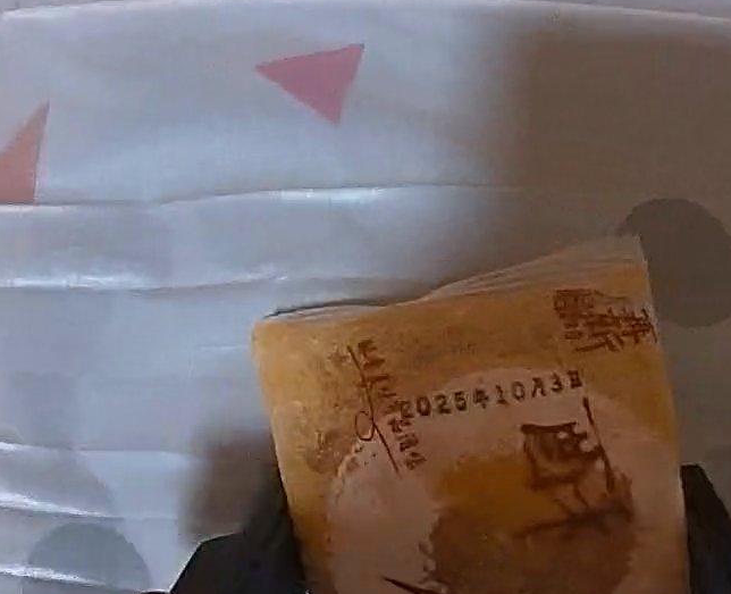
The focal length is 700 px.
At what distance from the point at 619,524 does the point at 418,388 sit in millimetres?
35

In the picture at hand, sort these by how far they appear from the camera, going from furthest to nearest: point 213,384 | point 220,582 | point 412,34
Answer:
1. point 412,34
2. point 213,384
3. point 220,582

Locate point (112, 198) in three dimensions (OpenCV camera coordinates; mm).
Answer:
(-60, -22, 155)

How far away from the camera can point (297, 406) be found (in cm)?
10.5

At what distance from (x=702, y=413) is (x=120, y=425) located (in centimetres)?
11.6

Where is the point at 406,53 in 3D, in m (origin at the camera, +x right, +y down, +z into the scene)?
(0.009, -0.059, 0.162)

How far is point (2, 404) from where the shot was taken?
13.9cm

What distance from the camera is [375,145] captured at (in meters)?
0.153

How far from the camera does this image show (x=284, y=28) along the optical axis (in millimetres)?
169

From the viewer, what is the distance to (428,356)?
0.107m

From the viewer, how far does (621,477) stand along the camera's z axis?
93 mm

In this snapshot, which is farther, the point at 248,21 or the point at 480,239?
the point at 248,21

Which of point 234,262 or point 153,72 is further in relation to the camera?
point 153,72

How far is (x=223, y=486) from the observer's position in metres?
0.128

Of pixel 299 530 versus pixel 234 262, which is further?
pixel 234 262

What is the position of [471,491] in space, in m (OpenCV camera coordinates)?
(0.014, 0.027, 0.094)

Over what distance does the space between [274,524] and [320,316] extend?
0.035 m

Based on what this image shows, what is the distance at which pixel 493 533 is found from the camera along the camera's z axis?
0.300ft

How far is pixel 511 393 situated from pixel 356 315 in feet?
0.091

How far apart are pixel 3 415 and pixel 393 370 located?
0.301ft

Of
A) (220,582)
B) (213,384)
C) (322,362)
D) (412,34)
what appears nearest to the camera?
(220,582)

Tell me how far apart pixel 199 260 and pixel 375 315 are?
2.03 inches

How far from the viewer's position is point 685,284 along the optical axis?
134 mm
